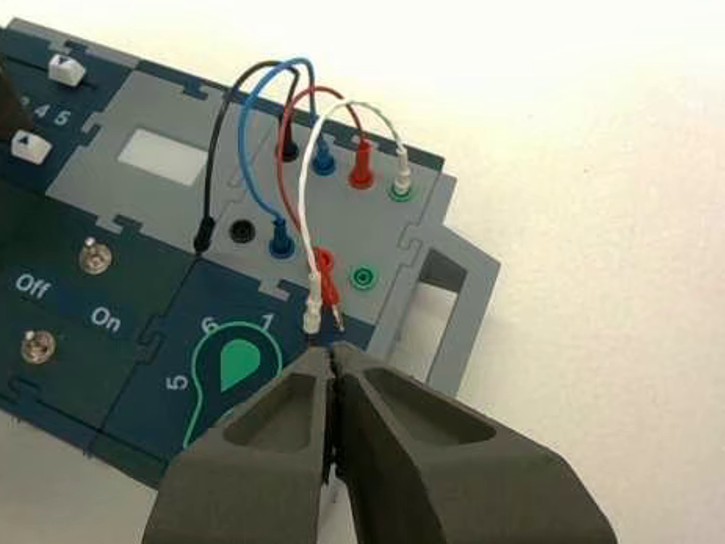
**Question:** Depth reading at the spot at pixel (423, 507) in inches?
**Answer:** 3.1

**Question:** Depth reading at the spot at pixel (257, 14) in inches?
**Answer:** 21.1

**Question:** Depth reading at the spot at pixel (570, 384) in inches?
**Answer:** 16.4

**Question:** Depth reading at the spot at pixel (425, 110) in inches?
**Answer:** 19.7

